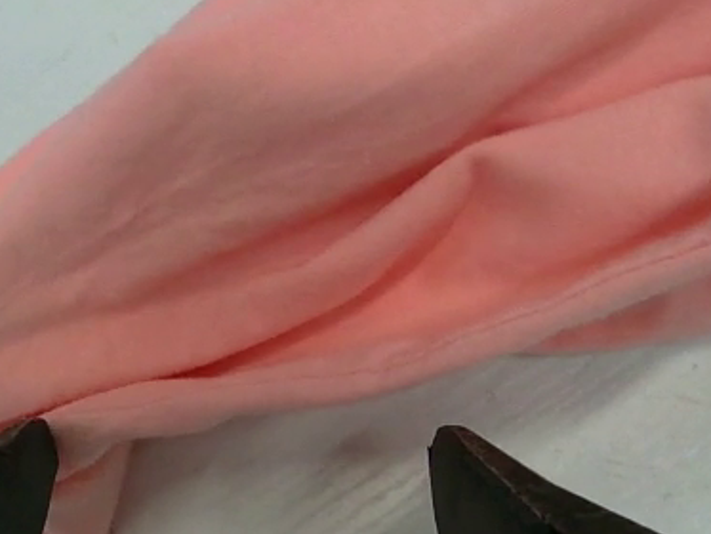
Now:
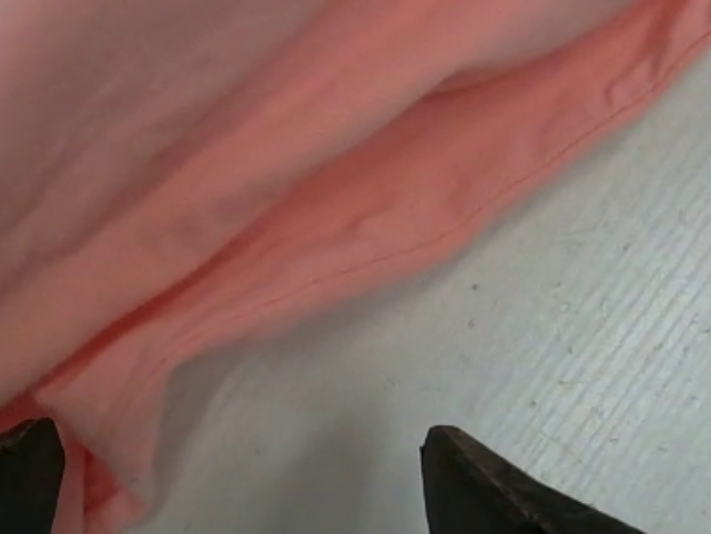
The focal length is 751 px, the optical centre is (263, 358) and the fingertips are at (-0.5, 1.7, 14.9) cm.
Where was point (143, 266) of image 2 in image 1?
[170, 336]
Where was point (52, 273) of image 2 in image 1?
[96, 323]
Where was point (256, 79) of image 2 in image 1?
[316, 213]
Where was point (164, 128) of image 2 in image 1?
[225, 233]
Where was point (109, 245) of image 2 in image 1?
[147, 308]
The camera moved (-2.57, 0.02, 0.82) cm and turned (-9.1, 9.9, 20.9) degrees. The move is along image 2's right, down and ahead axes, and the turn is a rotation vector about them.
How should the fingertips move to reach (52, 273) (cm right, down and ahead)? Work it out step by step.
Match in image 1: (96, 323)
Lens distortion: small
Corrected for the turn = (96, 323) rotated by (9.1, -9.9, -20.9) degrees = (-72, 290)
Parallax in x = -72 - 52 = -124 px
Pixels from centre = -72 - 263 = -335 px
Depth = (focal length * move right - pixels from centre * move ahead) / parallax = (751 * (-2.57) - (-335) * 0.82) / (-124) = (-1930.07 - (-274.7)) / (-124) = -1655.37 / (-124) = 13.3 cm
Right of the camera = (x - centre x) * depth / focal length = (52 - 263) * 13.3 / 751 = -3.7 cm
Down from the camera = (y - centre y) * depth / focal length = (273 - 358) * 13.3 / 751 = -1.5 cm
Offset = (right, down, depth) - fingertips = (-3.7, -1.5, 13.3) - (-0.5, 1.7, 14.9) = (-3.2, -3.2, -1.6) cm
Would the fingertips close on that exact spot? no
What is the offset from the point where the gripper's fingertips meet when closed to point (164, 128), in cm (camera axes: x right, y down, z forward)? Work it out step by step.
Match in image 1: (225, 233)
Lens distortion: small
Corrected for the turn = (225, 233) rotated by (9.1, -9.9, -20.9) degrees = (23, 151)
Parallax in x = 23 - 164 = -141 px
Pixels from centre = 23 - 263 = -240 px
Depth = (focal length * move right - pixels from centre * move ahead) / parallax = (751 * (-2.57) - (-240) * 0.82) / (-141) = (-1930.07 - (-196.8)) / (-141) = -1733.27 / (-141) = 12.3 cm
Right of the camera = (x - centre x) * depth / focal length = (164 - 263) * 12.3 / 751 = -1.6 cm
Down from the camera = (y - centre y) * depth / focal length = (128 - 358) * 12.3 / 751 = -3.8 cm
Offset = (right, down, depth) - fingertips = (-1.6, -3.8, 12.3) - (-0.5, 1.7, 14.9) = (-1.1, -5.5, -2.6) cm
Would the fingertips close on that exact spot? no
